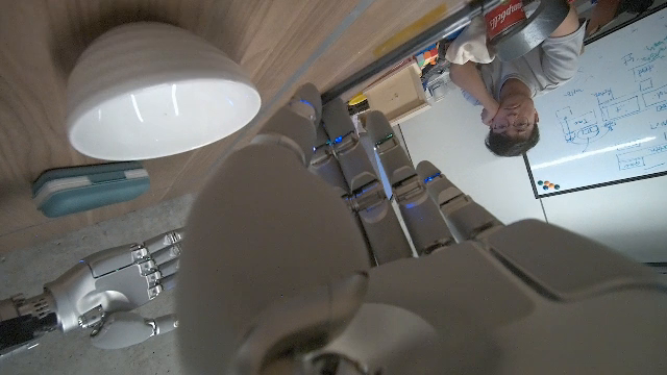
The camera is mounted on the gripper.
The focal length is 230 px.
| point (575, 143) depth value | 143 cm. |
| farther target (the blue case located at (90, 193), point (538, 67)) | Point (538, 67). |
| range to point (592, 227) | 164 cm. |
